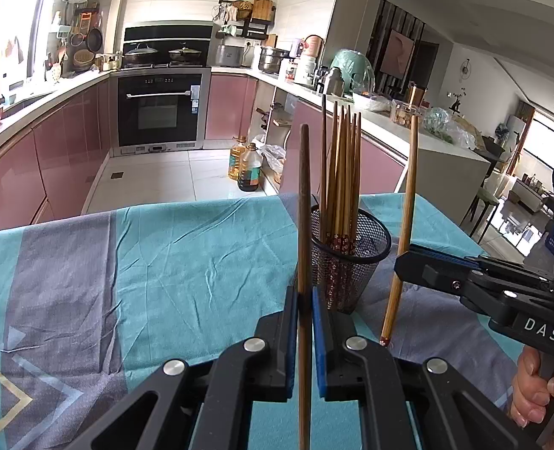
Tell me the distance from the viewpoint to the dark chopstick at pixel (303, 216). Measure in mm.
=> 123 mm
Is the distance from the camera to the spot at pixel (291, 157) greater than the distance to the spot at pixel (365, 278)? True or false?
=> True
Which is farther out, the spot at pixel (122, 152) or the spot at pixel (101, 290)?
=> The spot at pixel (122, 152)
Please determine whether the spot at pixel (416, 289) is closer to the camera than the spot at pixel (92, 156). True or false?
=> True
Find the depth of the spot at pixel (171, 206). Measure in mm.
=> 354 mm
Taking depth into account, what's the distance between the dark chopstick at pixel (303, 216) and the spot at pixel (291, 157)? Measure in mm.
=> 1373 mm
